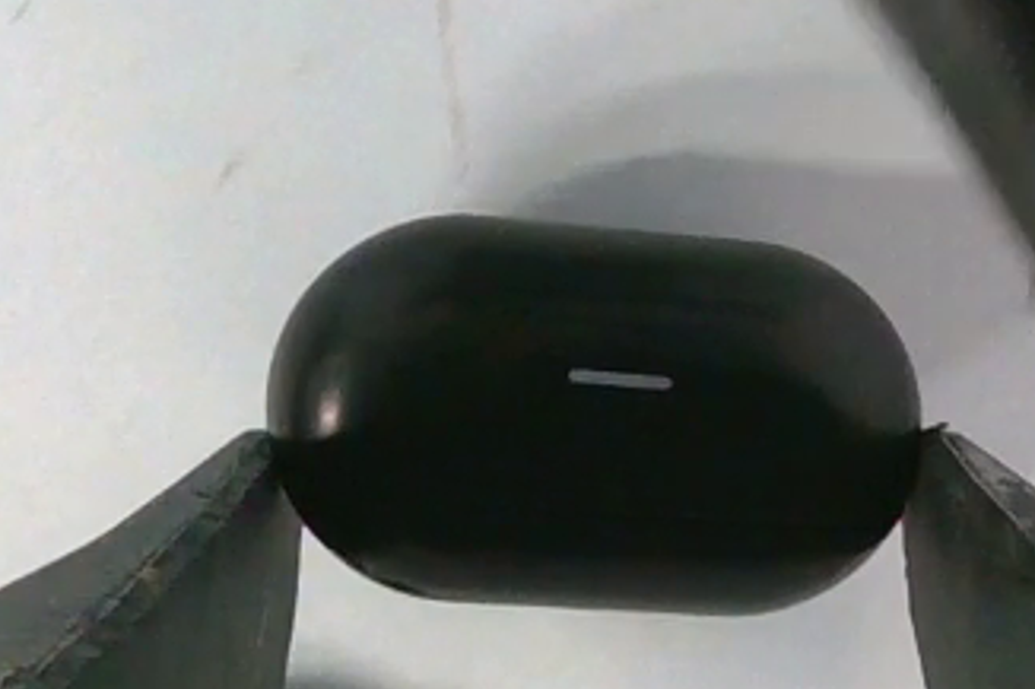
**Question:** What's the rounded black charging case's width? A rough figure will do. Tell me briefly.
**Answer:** It measures about 0.04 meters.

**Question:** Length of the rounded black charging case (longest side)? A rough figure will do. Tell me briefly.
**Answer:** 0.06 meters.

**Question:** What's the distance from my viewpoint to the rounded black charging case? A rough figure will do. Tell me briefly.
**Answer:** That's 0.13 meters.

